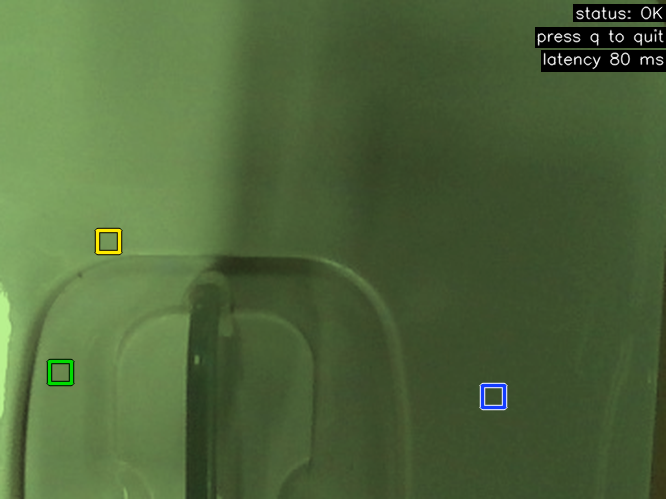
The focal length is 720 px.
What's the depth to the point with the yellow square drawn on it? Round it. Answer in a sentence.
The point with the yellow square drawn on it has a depth from the camera of 20 centimetres.
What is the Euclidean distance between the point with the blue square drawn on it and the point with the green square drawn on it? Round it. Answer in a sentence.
Measured in 3D, the distance from the point with the blue square drawn on it to the point with the green square drawn on it is 13 centimetres.
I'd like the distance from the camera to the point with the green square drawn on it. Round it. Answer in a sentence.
The depth of the point with the green square drawn on it is 19 centimetres.
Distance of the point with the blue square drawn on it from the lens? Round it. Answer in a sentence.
The distance between the lens and the point with the blue square drawn on it is 23 centimetres.
